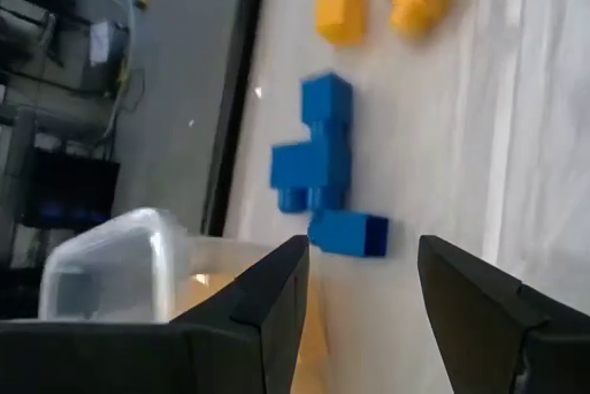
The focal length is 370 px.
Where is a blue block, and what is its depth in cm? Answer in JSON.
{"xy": [345, 232], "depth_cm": 26.3}
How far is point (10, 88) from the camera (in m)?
2.765
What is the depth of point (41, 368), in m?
0.036
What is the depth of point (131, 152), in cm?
250.2
